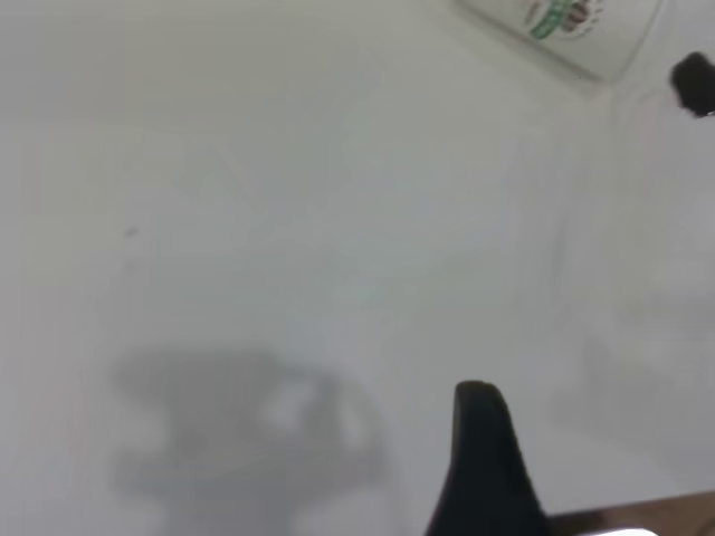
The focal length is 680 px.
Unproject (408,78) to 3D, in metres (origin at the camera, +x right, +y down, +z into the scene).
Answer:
(0.030, -0.140, 0.485)

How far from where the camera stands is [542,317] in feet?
1.54

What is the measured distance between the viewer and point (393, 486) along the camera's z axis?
0.44 m

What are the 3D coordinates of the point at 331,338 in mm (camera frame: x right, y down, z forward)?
(-22, 41, 450)

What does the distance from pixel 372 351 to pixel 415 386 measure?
37 millimetres

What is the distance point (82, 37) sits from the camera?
0.46 m

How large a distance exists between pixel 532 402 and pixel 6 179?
0.37 metres

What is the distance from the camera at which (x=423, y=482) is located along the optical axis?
44.3 centimetres

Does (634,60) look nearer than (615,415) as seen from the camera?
No

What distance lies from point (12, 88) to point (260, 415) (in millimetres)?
269

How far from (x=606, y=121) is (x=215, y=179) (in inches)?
11.02

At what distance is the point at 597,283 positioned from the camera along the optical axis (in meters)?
0.48

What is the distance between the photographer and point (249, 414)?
437 millimetres

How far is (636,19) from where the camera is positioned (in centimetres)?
47.6

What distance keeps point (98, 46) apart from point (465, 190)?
26.6 cm

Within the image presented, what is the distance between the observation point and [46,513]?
415 millimetres

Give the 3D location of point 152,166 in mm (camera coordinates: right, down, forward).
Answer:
(-140, -72, 454)

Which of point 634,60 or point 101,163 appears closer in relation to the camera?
point 101,163

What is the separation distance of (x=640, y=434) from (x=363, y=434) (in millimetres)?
187

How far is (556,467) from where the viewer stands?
455 mm

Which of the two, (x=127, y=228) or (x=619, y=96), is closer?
(x=127, y=228)
